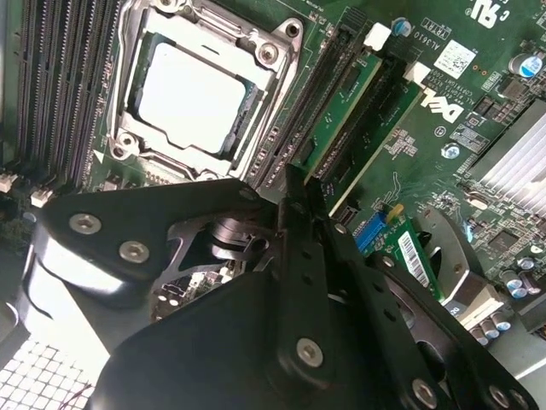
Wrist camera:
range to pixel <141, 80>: 16 centimeters
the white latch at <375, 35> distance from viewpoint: 12 centimeters
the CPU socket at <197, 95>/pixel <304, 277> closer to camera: Pixel <304, 277>
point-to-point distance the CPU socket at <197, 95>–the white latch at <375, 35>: 8 centimeters
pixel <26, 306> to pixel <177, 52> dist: 11 centimeters
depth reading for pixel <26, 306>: 8 centimeters
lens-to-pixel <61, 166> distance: 19 centimeters
